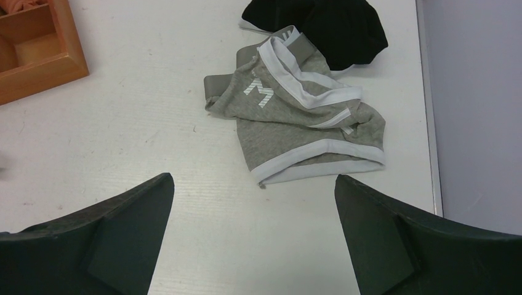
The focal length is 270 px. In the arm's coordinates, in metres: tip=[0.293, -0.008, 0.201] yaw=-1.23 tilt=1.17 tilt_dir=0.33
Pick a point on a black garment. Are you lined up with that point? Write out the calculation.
Black garment: pixel (338, 23)
Where the gripper would land if lowered straight down: (251, 207)
Error right in the picture ≈ 0.108 m
Error up in the picture ≈ 0.226 m
Picture right, in the arm's axes = (cos(yaw), sin(yaw)) = (cos(-1.23), sin(-1.23)) = (0.334, -0.942)
Picture up, in the arm's axes = (-sin(yaw), cos(yaw)) = (0.942, 0.334)
Move = error right × picture right + error up × picture up = 0.108 × (0.334, -0.942) + 0.226 × (0.942, 0.334) = (0.249, -0.026) m
New position = tip + move = (0.293, -0.008) + (0.249, -0.026) = (0.542, -0.034) m
Length of the move = √(0.249² + (-0.026)²) = 0.250 m
Lined up (within 0.02 m)? 0.250 ≥ 0.02, so no
